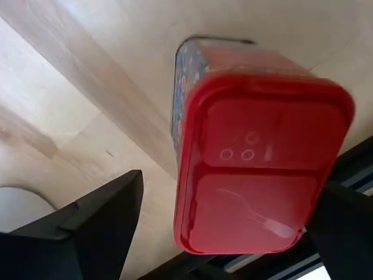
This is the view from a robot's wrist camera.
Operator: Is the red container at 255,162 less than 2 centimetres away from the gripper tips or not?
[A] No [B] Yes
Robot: A
